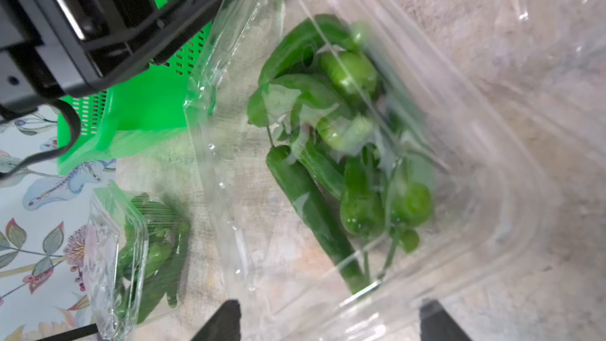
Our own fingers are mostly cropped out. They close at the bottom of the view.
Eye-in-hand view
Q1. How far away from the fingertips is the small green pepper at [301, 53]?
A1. I estimate 122 mm.

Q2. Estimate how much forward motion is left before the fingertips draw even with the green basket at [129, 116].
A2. Estimated 184 mm.

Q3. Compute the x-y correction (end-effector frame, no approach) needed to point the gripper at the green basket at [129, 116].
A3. Shift it 188 mm left and 10 mm up.

